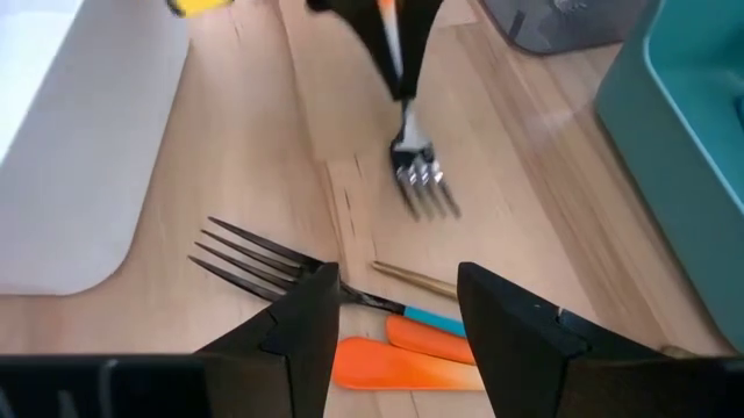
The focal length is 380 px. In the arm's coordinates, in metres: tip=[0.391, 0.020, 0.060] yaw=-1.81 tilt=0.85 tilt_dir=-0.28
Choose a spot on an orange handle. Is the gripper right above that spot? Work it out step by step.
Orange handle: pixel (416, 337)
Going straight down, the gripper lands at: (387, 323)
Offset right in the picture ≈ 0.013 m
Offset up in the picture ≈ -0.006 m
Picture right, in the arm's axes = (cos(yaw), sin(yaw)) = (cos(-1.81), sin(-1.81)) = (-0.237, -0.972)
Picture up, in the arm's axes = (-sin(yaw), cos(yaw)) = (0.972, -0.237)
Move = offset right · picture right + offset up · picture up = 0.013 · (-0.237, -0.972) + (-0.006) · (0.972, -0.237) = (-0.009, -0.011) m
Goal = tip + move = (0.391, 0.020) + (-0.009, -0.011) = (0.382, 0.009) m
Length of the move = √((-0.009)² + (-0.011)²) = 0.014 m
Lined up (within 0.02 m)? 0.014 < 0.02, so yes
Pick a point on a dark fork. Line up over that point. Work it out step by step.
Dark fork: pixel (300, 265)
Going straight down, the gripper lands at: (387, 323)
Offset right in the picture ≈ -0.040 m
Offset up in the picture ≈ 0.026 m
Picture right, in the arm's axes = (cos(yaw), sin(yaw)) = (cos(-1.81), sin(-1.81)) = (-0.237, -0.972)
Picture up, in the arm's axes = (-sin(yaw), cos(yaw)) = (0.972, -0.237)
Move = offset right · picture right + offset up · picture up = -0.040 · (-0.237, -0.972) + 0.026 · (0.972, -0.237) = (0.035, 0.033) m
Goal = tip + move = (0.391, 0.020) + (0.035, 0.033) = (0.426, 0.053) m
Length of the move = √(0.035² + 0.033²) = 0.048 m
Lined up before moving (within 0.02 m)? 0.048 ≥ 0.02, so no
